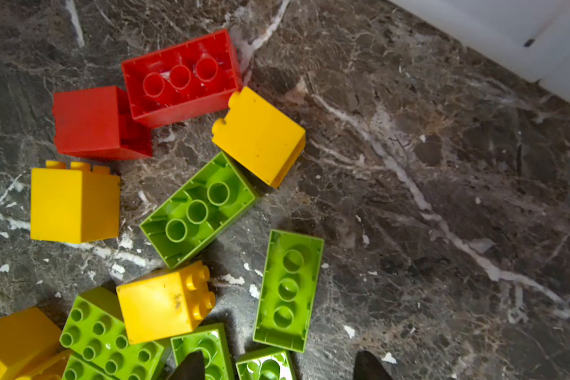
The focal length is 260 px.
[request] To crop this photo so the green brick seen at 294,251 stays in but the red studded plastic brick seen at 181,82 is cut off, which side should I trim from, right or left?
1. left
2. right
[reply] 1. left
[request] To check whether a tray fits between them, you run a ruler from the red studded plastic brick seen at 181,82 toward the green brick seen at 294,251. Which way in the picture does it point, right or left?
1. right
2. left
[reply] 1. right
